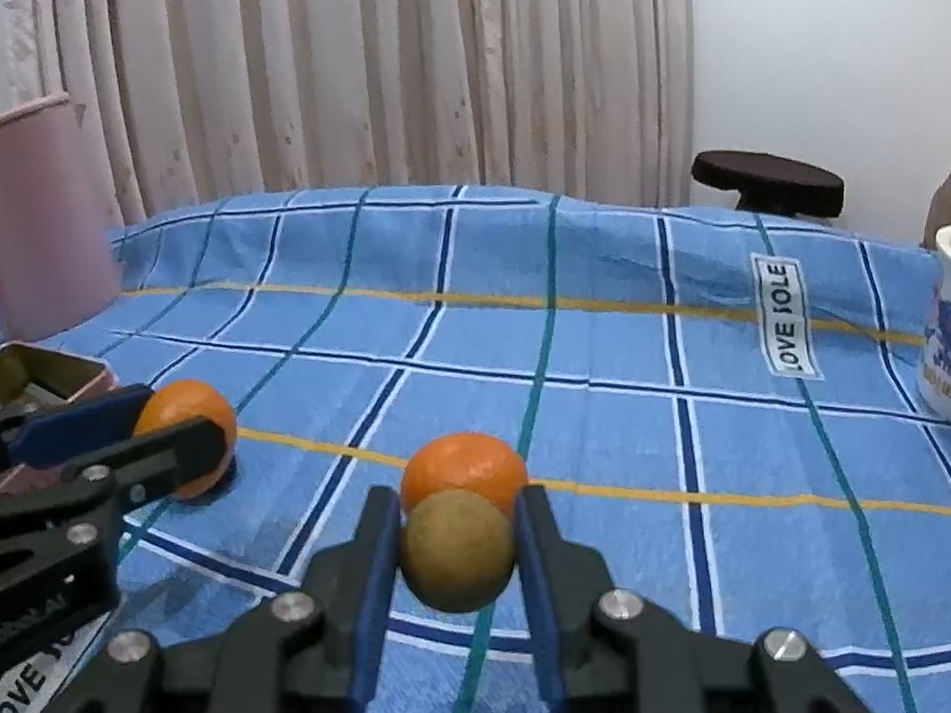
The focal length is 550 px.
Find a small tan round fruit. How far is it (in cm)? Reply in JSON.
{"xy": [455, 546], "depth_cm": 10.7}
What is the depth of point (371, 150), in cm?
127.7
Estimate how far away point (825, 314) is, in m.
0.293
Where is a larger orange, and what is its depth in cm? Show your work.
Position in the image: (475, 462)
Edges: (403, 471), (528, 476)
Apparent size = √((528 − 403)² + (476 − 471)²) = 125 px
Physical size ≈ 4.6 cm
Distance from the camera = focal length × physical size ÷ apparent size = 550 × 4.6 ÷ 125 = 20.2 cm
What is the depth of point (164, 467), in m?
0.129
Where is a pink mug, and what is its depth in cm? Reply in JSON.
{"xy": [38, 220], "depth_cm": 37.0}
